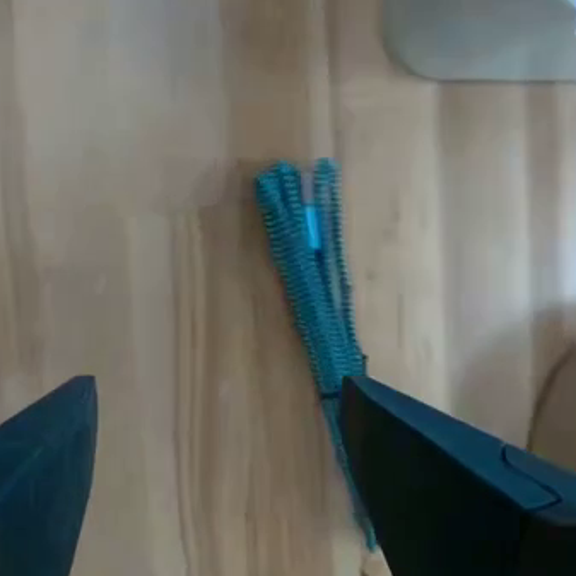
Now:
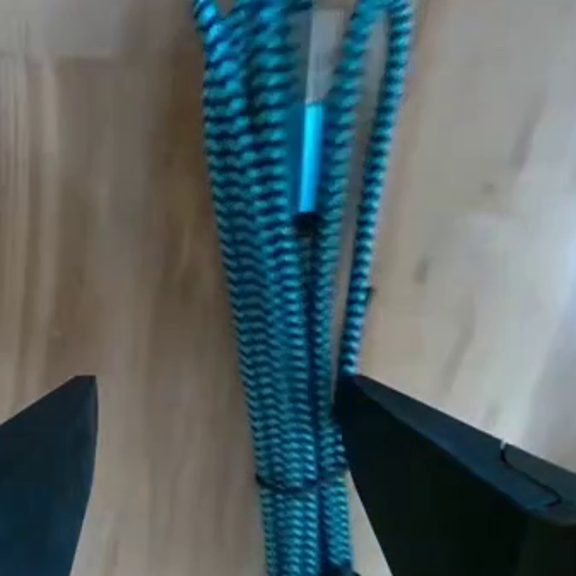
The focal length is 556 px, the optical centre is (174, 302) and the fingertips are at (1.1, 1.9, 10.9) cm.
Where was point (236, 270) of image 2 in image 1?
[294, 290]
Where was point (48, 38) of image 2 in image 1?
[194, 198]
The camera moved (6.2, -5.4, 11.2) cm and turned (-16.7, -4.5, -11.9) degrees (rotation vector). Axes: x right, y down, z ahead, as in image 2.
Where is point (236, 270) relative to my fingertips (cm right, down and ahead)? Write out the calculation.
In image 1: (294, 290)
Lens distortion: small
Corrected for the turn = (294, 290) rotated by (16.7, 4.5, 11.9) degrees = (364, 153)
Parallax in x = 364 - 236 = 128 px
Pixels from centre = 364 - 174 = 190 px
Depth = (focal length * move right - pixels from centre * move ahead) / parallax = (556 * 6.2 - 190 * 11.2) / 128 = (3447.2 - 2128) / 128 = 1319.2 / 128 = 10.3 cm
Right of the camera = (x - centre x) * depth / focal length = (236 - 174) * 10.3 / 556 = 1.1 cm
Down from the camera = (y - centre y) * depth / focal length = (270 - 302) * 10.3 / 556 = -0.6 cm
From the fingertips = (right, down, depth) - fingertips = (1.1, -0.6, 10.3) - (1.1, 1.9, 10.9) = (0.0, -2.5, -0.6) cm
Between the fingers? no
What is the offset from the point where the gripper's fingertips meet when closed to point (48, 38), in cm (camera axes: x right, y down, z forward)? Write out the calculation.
In image 1: (194, 198)
Lens distortion: small
Corrected for the turn = (194, 198) rotated by (16.7, 4.5, 11.9) degrees = (284, 27)
Parallax in x = 284 - 48 = 236 px
Pixels from centre = 284 - 174 = 110 px
Depth = (focal length * move right - pixels from centre * move ahead) / parallax = (556 * 6.2 - 110 * 11.2) / 236 = (3447.2 - 1232) / 236 = 2215.2 / 236 = 9.4 cm
Right of the camera = (x - centre x) * depth / focal length = (48 - 174) * 9.4 / 556 = -2.1 cm
Down from the camera = (y - centre y) * depth / focal length = (38 - 302) * 9.4 / 556 = -4.5 cm
From the fingertips = (right, down, depth) - fingertips = (-2.1, -4.5, 9.4) - (1.1, 1.9, 10.9) = (-3.2, -6.4, -1.5) cm
Between the fingers? no
